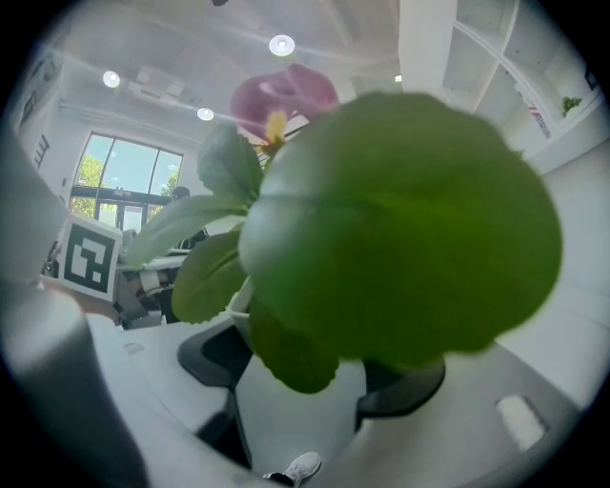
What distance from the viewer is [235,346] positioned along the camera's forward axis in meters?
0.064
